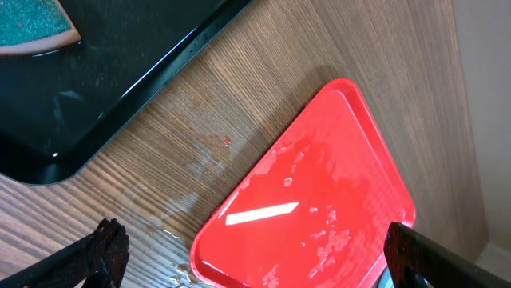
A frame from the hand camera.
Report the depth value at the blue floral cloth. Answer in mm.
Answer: I can't answer that: there isn't a blue floral cloth in the photo.
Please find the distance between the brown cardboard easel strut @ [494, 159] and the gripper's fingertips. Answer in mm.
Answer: I can't find the brown cardboard easel strut in this picture.
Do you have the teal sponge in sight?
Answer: yes
